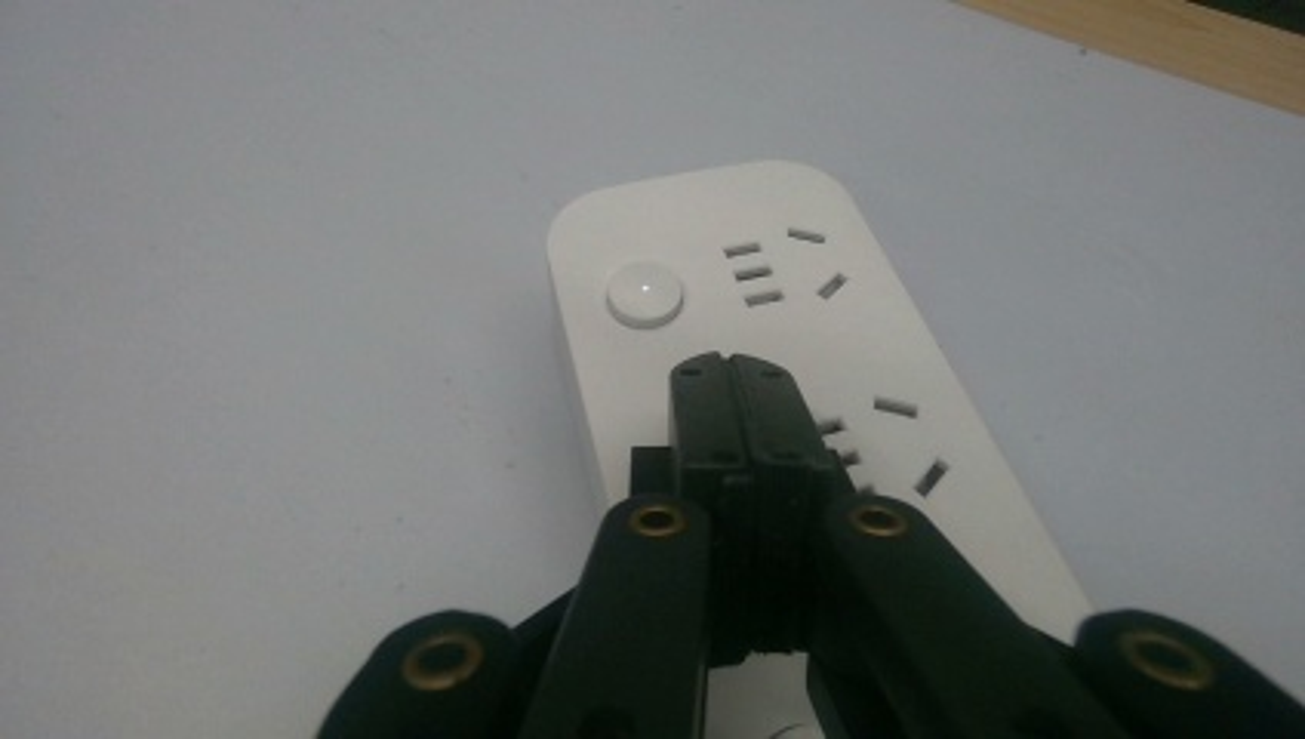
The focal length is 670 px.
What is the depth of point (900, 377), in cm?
12.0
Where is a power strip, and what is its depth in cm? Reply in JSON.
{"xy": [718, 260], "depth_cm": 13.3}
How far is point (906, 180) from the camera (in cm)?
19.4
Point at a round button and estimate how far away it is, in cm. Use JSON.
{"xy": [644, 287], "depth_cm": 12.7}
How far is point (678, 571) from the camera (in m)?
0.063
